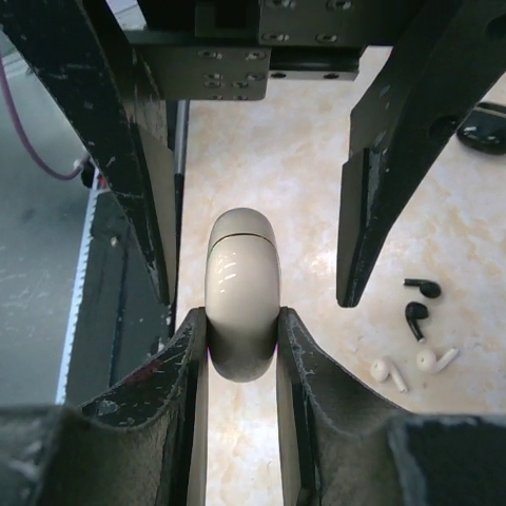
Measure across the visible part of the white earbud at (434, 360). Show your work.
True size ≈ 2.6 cm
Opposite edges: (416, 362), (452, 359)
Size in the image = sqrt((452 - 416)^2 + (362 - 359)^2) = 36 px
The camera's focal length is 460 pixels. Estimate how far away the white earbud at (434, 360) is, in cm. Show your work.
Depth = focal length * true size / size in the image = 460 * 2.6 / 36 = 33.2 cm
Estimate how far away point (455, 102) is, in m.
0.113
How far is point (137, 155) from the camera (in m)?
0.128
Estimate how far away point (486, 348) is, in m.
0.340
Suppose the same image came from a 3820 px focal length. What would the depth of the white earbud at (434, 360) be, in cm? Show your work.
Depth = focal length * true size / size in the image = 3820 * 2.6 / 36 = 275.9 cm
